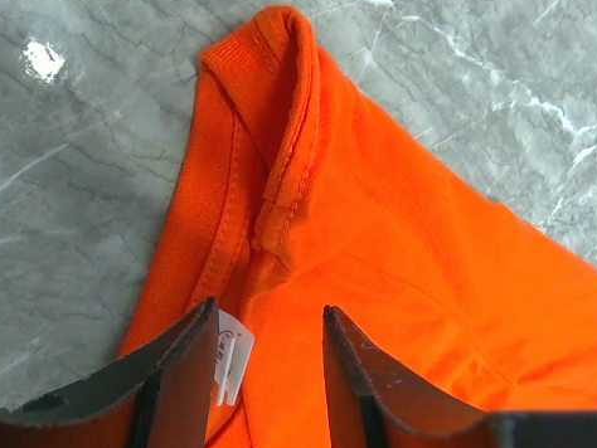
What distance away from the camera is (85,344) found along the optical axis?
0.541 feet

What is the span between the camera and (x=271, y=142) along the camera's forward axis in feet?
0.552

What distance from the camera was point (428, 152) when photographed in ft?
0.706

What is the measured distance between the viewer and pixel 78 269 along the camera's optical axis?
0.516 feet

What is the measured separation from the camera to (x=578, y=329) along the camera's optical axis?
1.100 ft

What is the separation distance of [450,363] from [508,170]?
105 mm

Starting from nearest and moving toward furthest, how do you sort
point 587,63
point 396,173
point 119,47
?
point 119,47 → point 396,173 → point 587,63

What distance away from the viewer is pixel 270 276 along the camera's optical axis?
177 mm

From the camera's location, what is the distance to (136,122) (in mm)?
155

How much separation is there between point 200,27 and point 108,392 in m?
0.119

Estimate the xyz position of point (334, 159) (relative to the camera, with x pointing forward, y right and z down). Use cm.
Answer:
(17.1, 1.2, -2.2)

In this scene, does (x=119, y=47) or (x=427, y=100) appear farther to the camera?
(x=427, y=100)

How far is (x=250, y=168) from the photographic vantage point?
0.561 ft

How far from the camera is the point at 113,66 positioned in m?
0.147

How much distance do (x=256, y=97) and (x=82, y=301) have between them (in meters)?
0.088

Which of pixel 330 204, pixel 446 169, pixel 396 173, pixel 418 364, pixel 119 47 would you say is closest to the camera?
pixel 119 47

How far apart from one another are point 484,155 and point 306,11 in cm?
12.1

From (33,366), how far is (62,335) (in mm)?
14

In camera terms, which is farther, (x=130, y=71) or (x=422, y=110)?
(x=422, y=110)

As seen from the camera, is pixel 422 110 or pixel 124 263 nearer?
pixel 124 263

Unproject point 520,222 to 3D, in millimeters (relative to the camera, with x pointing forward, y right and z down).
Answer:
(267, 120, -1)

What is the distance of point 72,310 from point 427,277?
15.2 centimetres

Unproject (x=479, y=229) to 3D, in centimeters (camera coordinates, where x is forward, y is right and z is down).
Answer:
(24.9, 9.1, 0.3)
